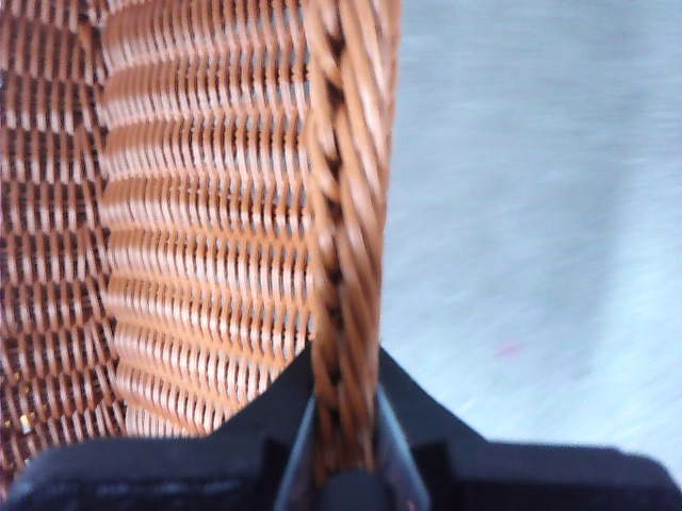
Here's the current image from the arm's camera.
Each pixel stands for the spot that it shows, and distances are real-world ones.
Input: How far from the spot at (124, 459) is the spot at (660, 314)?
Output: ~26 cm
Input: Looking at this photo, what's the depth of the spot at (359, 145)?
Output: ~9 cm
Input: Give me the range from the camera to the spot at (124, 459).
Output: ~5 cm
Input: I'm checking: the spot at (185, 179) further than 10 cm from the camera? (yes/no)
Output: Yes
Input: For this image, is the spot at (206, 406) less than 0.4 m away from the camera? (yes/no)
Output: Yes
